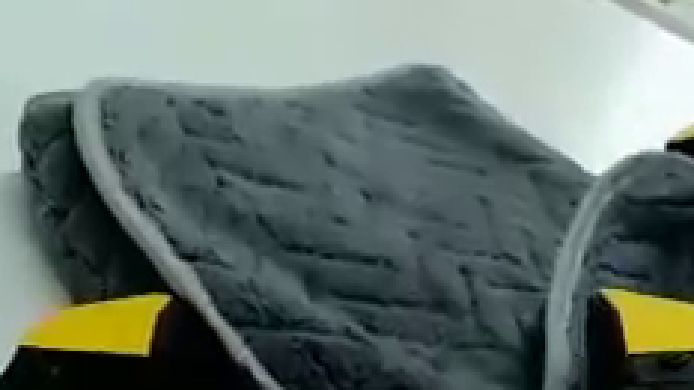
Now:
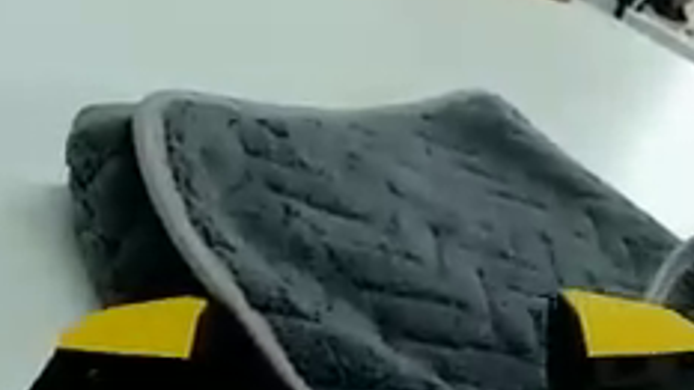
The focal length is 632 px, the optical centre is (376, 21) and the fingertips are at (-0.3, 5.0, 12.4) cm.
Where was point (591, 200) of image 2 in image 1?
[535, 164]
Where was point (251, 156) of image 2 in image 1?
[188, 134]
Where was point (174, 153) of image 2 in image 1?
[109, 131]
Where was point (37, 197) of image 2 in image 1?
out of view
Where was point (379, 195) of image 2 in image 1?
[314, 165]
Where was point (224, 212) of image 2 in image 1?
[159, 184]
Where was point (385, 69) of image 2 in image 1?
[337, 50]
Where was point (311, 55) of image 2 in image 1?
[262, 40]
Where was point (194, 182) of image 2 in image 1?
[128, 155]
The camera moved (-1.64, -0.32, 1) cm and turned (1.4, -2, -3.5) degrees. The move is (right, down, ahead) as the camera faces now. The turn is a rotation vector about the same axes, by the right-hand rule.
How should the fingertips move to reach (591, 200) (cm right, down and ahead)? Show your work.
Same point in image 1: (535, 164)
Lens distortion: too large to triangulate
Estimated depth ≈ 25.6 cm
Right of the camera ≈ 9.3 cm
Down from the camera ≈ 7.8 cm
From the fingertips = (right, down, depth) - fingertips = (9.3, 7.8, 25.6) - (-0.3, 5.0, 12.4) = (9.6, 2.8, 13.2) cm
Would the fingertips close on that exact spot? no
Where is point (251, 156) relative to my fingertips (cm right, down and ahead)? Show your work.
Same point in image 1: (188, 134)
Lens distortion: too large to triangulate
Estimated depth ≈ 16.8 cm
Right of the camera = (x - centre x) * depth / focal length = (251 - 376) * 16.8 / 632 = -3.3 cm
Down from the camera = (y - centre y) * depth / focal length = (156 - 21) * 16.8 / 632 = 3.6 cm
From the fingertips = (right, down, depth) - fingertips = (-3.3, 3.6, 16.8) - (-0.3, 5.0, 12.4) = (-3.0, -1.4, 4.4) cm
Would the fingertips close on that exact spot? no
